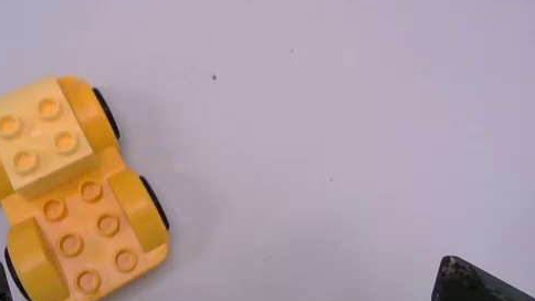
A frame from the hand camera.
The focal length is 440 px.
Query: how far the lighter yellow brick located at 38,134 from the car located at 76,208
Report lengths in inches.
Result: 1.3 in
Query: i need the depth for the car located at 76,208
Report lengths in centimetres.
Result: 17.5 cm
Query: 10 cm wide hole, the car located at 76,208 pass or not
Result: yes
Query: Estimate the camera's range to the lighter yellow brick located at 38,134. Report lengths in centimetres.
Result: 16.7 cm
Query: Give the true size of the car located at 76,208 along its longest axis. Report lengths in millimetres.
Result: 89 mm
